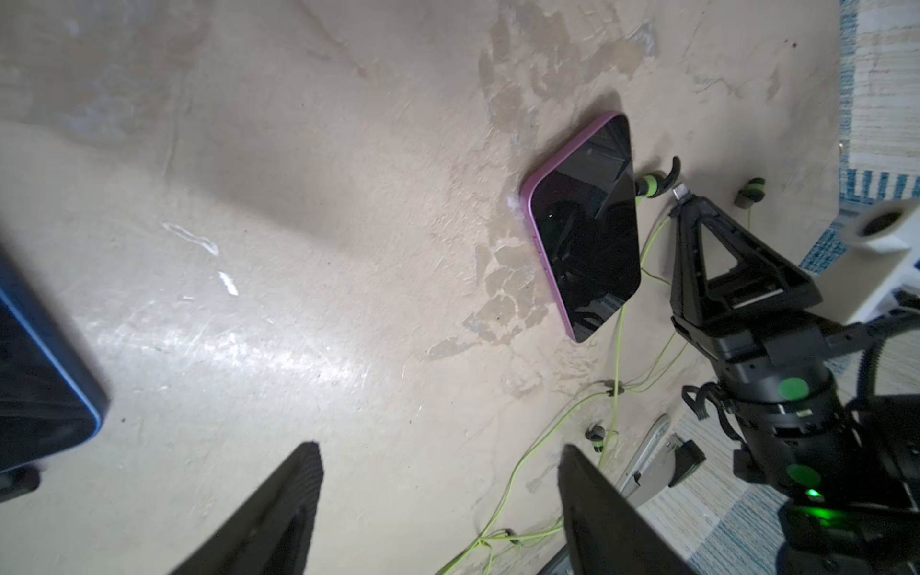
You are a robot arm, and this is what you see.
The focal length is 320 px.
fingers to the purple-edged phone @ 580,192 how far
Give it in millimeters.
Answer: approximately 146 mm
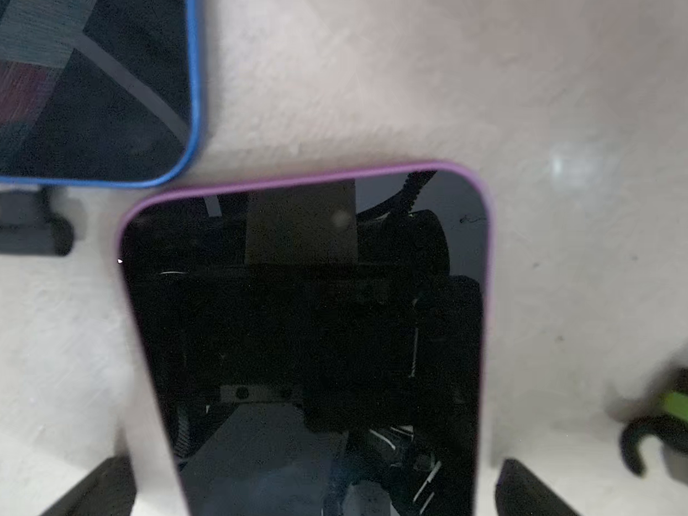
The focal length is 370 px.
fingers to the purple-rimmed phone @ 306,288 how far
Give it in millimeters.
Answer: approximately 48 mm
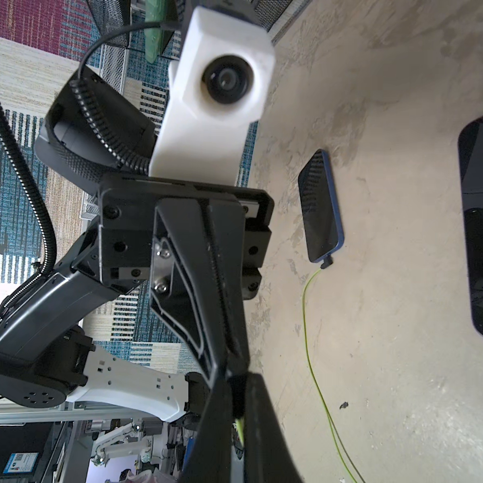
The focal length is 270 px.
fingers to the blue-edged phone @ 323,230 how far
Give it in millimeters.
Answer: approximately 313 mm
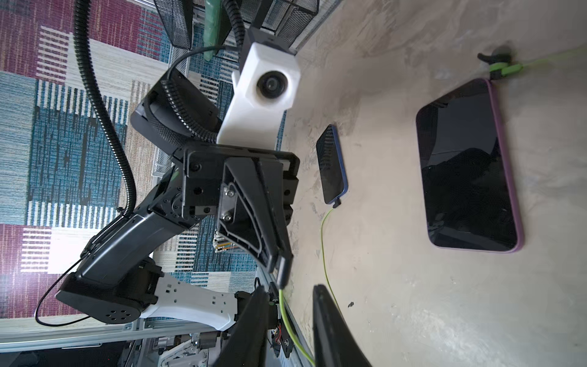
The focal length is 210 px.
fingers to the purple-edged phone @ 469,193 how far
Give it in millimeters.
Answer: approximately 198 mm
